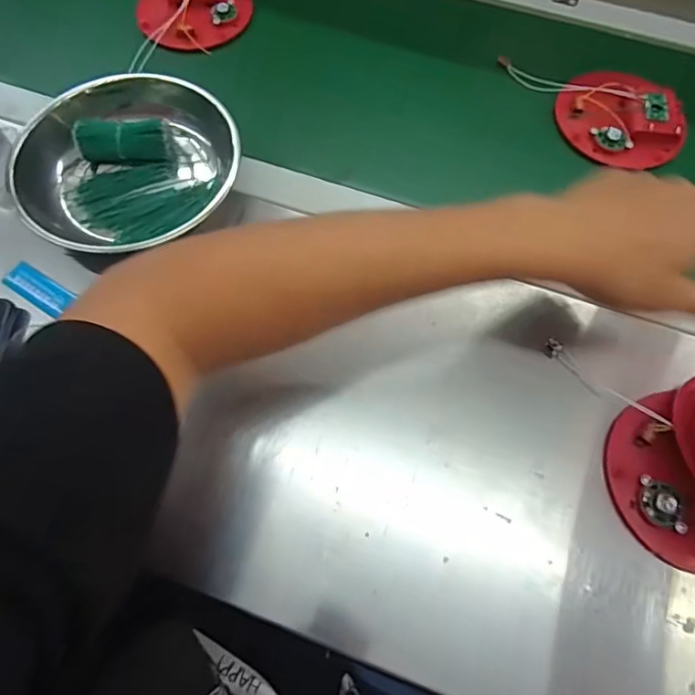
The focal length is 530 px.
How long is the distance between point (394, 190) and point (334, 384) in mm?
233

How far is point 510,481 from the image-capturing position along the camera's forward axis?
0.568 meters

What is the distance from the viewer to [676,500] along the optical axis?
36.5cm

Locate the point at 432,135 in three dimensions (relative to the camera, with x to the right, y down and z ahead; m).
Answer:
(0.095, -0.237, 0.575)

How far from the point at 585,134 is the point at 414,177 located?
180mm

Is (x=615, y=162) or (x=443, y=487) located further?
(x=443, y=487)

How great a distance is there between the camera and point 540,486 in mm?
552

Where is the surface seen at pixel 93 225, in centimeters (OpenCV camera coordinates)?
(-22.0, -10.7, 45.2)

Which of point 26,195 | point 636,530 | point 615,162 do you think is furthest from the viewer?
point 615,162

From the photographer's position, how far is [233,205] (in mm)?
436

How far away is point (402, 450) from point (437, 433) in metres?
0.047

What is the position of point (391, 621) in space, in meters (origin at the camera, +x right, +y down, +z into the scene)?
(0.046, 0.287, 0.587)

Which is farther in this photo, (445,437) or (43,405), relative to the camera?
(445,437)

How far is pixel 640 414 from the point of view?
39.2 cm

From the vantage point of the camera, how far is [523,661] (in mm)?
528

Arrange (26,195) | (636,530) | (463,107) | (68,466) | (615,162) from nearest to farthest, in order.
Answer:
(68,466) → (636,530) → (26,195) → (615,162) → (463,107)

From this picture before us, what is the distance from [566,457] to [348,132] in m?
0.411

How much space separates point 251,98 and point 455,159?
232 millimetres

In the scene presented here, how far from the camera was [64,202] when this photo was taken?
0.451 meters

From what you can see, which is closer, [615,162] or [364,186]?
[615,162]

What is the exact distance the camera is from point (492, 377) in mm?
572

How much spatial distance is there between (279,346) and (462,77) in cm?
41.1

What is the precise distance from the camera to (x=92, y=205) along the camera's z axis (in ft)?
1.494
